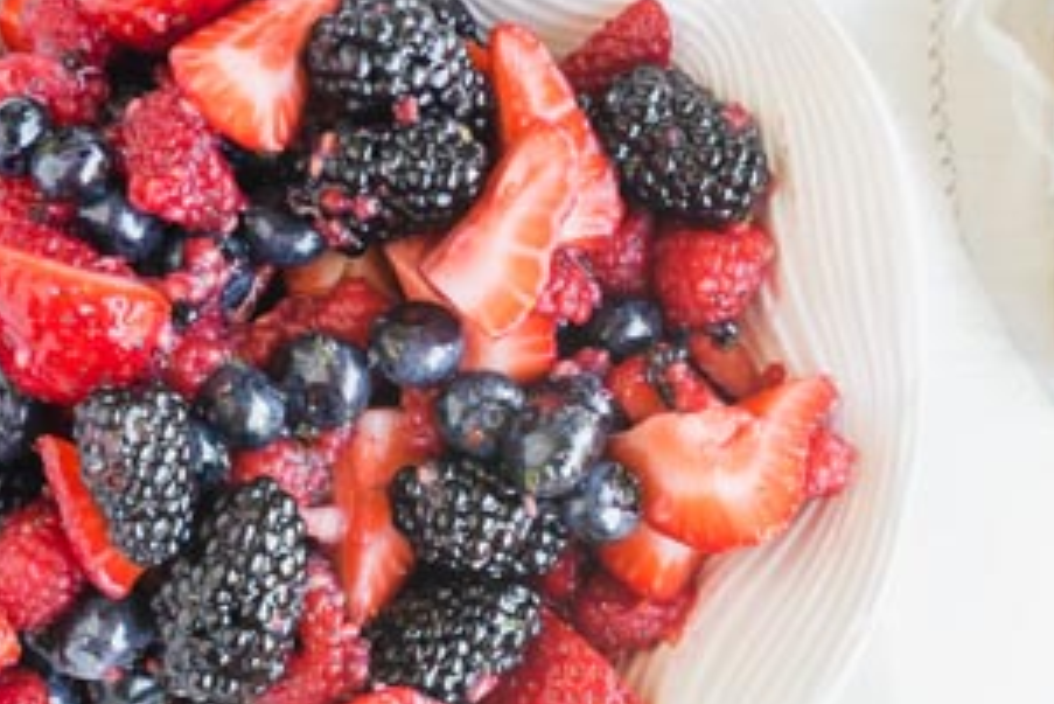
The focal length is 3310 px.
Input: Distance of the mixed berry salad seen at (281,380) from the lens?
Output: Approximately 17.2 in.
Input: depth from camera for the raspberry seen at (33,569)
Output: About 17.2 in.
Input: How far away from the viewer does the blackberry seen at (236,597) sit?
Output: Around 16.7 in.
